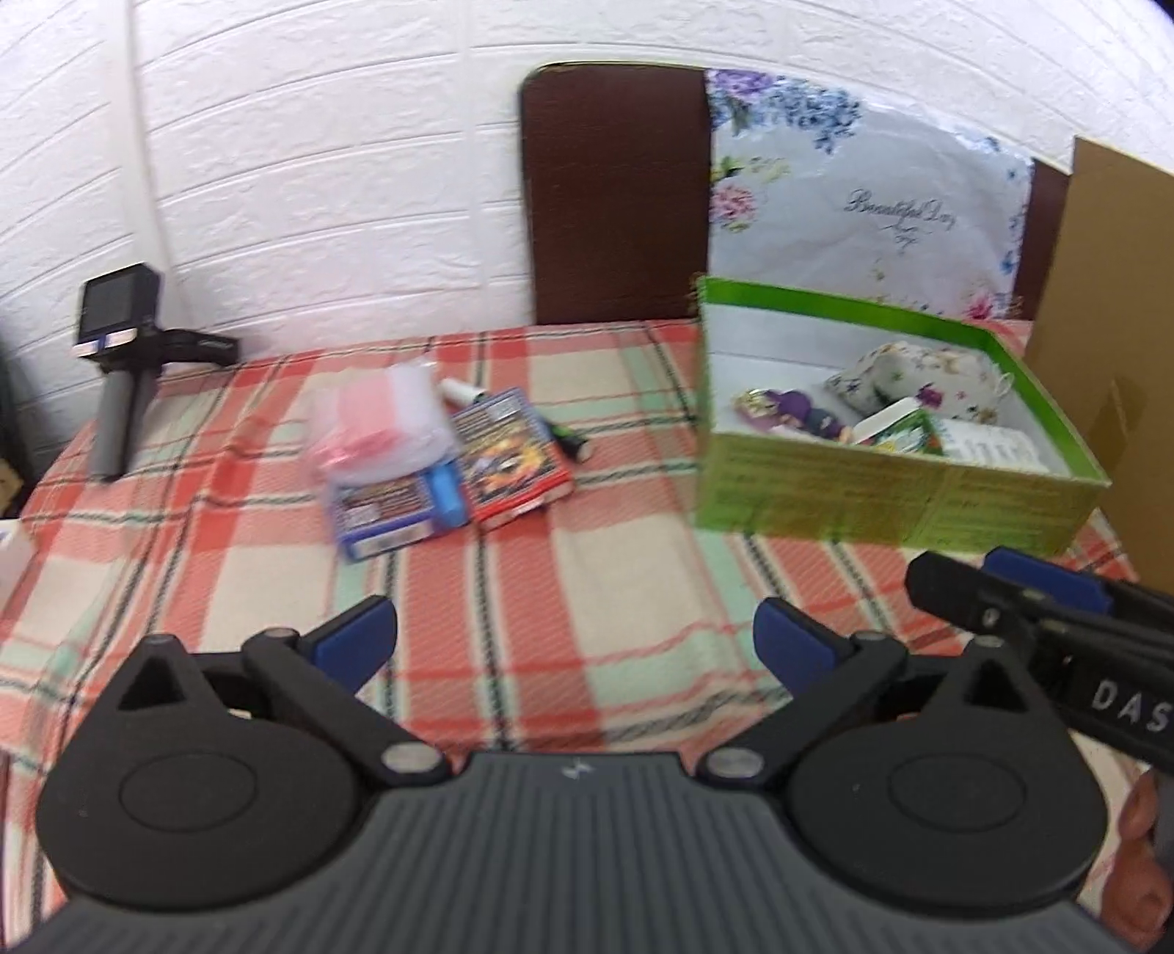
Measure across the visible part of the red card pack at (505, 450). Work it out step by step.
Physical span ~ 5.6 cm
Opposite edges: (462, 471), (548, 430)
Apparent span = sqrt((548 - 462)**2 + (471 - 430)**2) = 95 px
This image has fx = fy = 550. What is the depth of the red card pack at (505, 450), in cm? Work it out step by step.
Depth = focal length * physical span / apparent span = 550 * 5.6 / 95 = 32.4 cm
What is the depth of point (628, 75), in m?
0.374
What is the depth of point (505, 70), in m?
0.371
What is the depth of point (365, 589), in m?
0.264
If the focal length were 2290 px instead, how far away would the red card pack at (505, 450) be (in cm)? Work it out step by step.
Depth = focal length * physical span / apparent span = 2290 * 5.6 / 95 = 135.0 cm
